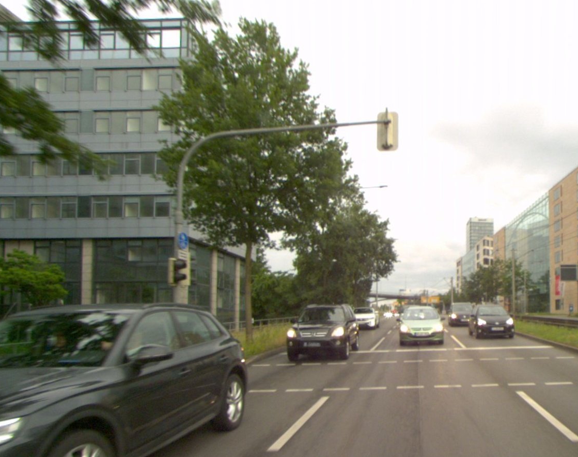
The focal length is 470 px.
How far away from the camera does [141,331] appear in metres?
4.99

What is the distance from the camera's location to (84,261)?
139 ft

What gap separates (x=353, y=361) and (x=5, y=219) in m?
38.4

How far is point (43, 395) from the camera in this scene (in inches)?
151

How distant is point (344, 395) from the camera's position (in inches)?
337

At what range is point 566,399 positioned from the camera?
22.2 feet

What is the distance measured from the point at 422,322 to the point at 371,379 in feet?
26.9

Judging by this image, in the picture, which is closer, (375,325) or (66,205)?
(375,325)

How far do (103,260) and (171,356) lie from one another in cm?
4184

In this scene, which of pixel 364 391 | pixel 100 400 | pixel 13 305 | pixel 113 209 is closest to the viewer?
pixel 100 400

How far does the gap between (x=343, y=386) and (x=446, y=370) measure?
298 cm

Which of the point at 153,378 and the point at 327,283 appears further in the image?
the point at 327,283

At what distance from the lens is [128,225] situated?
41419mm

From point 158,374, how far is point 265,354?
11.6 metres

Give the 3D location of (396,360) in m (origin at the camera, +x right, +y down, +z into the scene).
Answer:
(3.20, 3.87, 13.36)

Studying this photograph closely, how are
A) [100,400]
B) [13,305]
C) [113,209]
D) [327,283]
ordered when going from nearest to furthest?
[100,400] → [327,283] → [13,305] → [113,209]

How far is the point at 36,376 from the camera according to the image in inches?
213

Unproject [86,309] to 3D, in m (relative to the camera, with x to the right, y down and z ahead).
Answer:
(-14.97, 6.65, 41.54)

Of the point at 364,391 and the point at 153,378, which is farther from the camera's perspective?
the point at 364,391

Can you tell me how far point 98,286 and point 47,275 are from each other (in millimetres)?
6494

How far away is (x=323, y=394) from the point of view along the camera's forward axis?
29.0 ft

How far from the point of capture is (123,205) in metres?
45.9

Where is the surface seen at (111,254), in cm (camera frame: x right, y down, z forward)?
(-1434, 258, 4593)
